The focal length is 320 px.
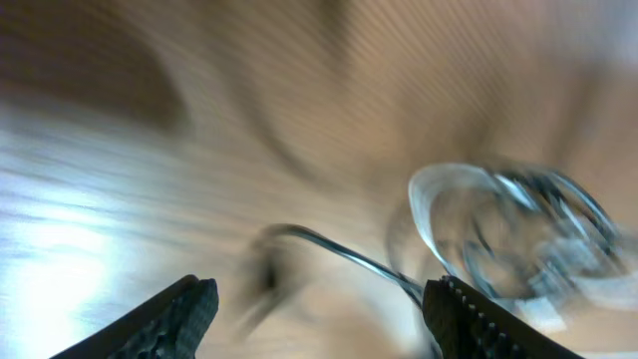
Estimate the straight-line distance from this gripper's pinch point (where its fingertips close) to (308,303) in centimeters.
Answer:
14.4

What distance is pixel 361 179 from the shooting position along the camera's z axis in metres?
0.196

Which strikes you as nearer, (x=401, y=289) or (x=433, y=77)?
(x=433, y=77)

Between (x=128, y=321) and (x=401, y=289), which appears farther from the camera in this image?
(x=401, y=289)

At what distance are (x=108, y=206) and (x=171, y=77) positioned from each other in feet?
0.173

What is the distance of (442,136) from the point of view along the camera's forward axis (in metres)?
0.225

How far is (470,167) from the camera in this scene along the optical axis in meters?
0.274

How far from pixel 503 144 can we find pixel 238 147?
0.256 meters

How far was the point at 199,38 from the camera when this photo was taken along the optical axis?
10.8 cm

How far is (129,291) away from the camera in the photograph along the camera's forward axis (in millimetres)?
139

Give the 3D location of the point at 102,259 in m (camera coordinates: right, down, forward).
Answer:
(-0.085, 0.031, 0.125)

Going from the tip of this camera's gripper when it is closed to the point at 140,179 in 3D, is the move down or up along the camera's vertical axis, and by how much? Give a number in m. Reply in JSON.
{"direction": "up", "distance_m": 0.034}

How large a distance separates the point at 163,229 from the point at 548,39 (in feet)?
0.985

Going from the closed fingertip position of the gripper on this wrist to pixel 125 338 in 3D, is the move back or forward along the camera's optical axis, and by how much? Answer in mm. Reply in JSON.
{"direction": "back", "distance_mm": 36}

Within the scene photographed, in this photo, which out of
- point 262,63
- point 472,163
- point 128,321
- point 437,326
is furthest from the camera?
point 472,163

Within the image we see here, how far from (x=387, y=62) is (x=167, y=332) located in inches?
5.77

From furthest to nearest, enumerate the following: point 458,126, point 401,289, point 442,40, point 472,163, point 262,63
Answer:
point 401,289 > point 472,163 > point 458,126 > point 442,40 > point 262,63

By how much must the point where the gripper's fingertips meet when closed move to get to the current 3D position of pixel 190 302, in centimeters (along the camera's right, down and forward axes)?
(-3.4, -0.1, -0.8)

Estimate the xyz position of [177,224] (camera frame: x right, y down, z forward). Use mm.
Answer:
(-61, 19, 137)

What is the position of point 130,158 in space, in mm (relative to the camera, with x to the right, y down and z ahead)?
(-67, -8, 113)

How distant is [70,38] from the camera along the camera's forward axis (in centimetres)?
8.9

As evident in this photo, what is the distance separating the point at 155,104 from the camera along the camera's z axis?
0.110m

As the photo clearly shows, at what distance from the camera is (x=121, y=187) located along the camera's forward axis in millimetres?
116

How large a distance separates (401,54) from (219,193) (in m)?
0.113

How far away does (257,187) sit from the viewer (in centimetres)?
15.3

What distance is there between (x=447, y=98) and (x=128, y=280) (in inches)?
7.96
